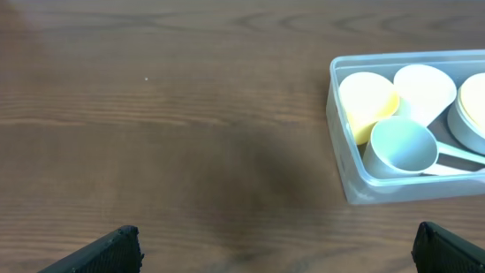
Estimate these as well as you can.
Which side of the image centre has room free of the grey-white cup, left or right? Left.
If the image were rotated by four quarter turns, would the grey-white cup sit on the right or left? Right.
